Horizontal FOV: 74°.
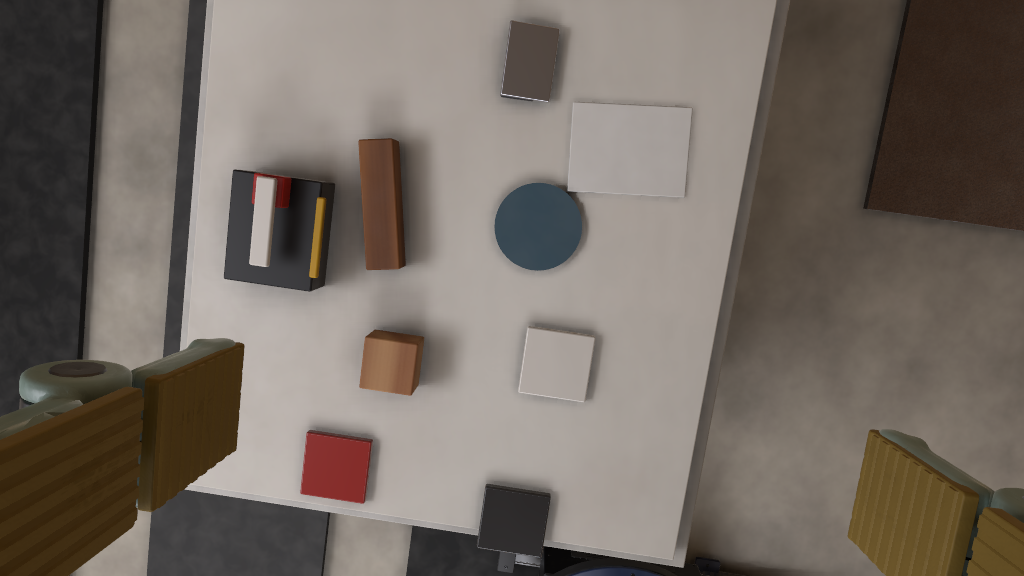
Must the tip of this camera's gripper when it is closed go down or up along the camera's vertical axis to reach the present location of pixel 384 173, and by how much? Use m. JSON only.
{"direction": "up", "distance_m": 0.156}

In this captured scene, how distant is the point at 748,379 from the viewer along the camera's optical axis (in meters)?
1.61

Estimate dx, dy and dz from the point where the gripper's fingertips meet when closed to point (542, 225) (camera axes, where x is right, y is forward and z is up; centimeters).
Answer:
(2.2, 50.5, 10.7)

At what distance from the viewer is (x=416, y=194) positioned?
2.326 ft

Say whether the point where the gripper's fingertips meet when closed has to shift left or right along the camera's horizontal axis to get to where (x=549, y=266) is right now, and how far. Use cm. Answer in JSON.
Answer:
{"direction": "right", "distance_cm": 2.9}

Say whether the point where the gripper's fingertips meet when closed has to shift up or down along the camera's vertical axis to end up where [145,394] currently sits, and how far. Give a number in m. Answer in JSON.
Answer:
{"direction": "up", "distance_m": 0.019}

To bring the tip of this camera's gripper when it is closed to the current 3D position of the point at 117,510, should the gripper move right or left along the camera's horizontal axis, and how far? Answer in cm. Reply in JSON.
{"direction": "left", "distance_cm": 9.2}

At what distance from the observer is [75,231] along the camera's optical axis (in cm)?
161.3

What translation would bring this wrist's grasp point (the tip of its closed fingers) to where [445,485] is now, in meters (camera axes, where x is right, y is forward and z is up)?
(-0.082, 0.553, -0.174)

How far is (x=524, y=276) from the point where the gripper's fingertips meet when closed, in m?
0.52

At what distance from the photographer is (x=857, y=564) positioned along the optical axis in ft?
5.44

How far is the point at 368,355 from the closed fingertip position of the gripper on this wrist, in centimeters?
52.1

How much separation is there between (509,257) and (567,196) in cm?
8.6

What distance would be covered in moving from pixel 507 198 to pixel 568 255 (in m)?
0.09

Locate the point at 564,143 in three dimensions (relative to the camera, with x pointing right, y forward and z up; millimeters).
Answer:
(54, 696, 147)

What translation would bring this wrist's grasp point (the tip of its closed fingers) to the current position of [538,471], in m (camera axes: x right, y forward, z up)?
(0.019, 0.546, -0.156)

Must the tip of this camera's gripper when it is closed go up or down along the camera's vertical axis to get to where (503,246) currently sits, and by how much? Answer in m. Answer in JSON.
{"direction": "up", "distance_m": 0.086}

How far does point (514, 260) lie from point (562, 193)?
0.277 feet

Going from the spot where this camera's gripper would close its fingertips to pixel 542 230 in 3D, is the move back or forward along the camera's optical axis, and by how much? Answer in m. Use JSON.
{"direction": "forward", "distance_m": 0.506}

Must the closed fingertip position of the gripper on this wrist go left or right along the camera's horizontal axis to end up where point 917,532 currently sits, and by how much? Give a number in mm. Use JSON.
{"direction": "right", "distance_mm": 87}
